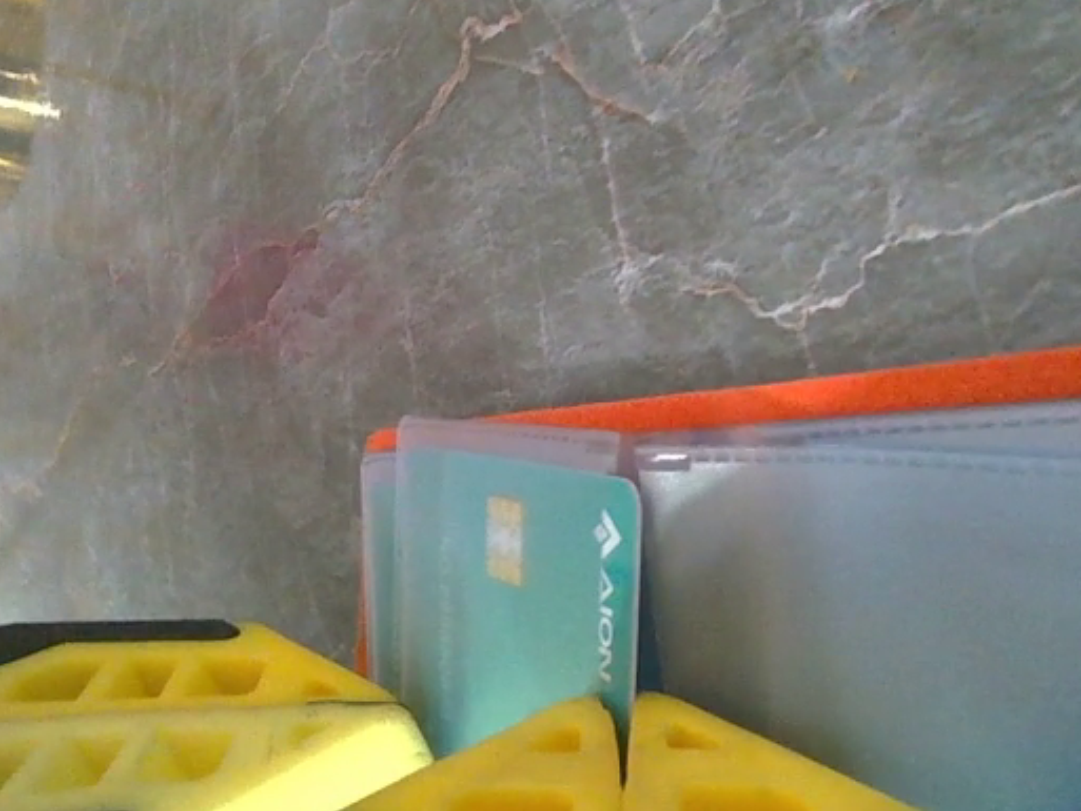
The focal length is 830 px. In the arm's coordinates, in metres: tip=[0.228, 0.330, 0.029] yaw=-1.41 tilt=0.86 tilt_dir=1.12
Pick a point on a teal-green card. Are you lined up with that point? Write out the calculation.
Teal-green card: pixel (504, 605)
Where the gripper would land if lowered vertically: (702, 710)
Gap right in the picture: about -0.021 m
Gap up in the picture: about 0.012 m
Picture right, in the arm's axes = (cos(yaw), sin(yaw)) = (cos(-1.41), sin(-1.41)) = (0.160, -0.987)
Picture up, in the arm's axes = (-sin(yaw), cos(yaw)) = (0.987, 0.160)
Move = gap right * picture right + gap up * picture up = -0.021 * (0.160, -0.987) + 0.012 * (0.987, 0.160) = (0.008, 0.023) m
New position = tip + move = (0.228, 0.330) + (0.008, 0.023) = (0.236, 0.353) m
Length of the move = sqrt(0.008^2 + 0.023^2) = 0.024 m
Lined up (within 0.02 m)? 0.024 >= 0.02, so no
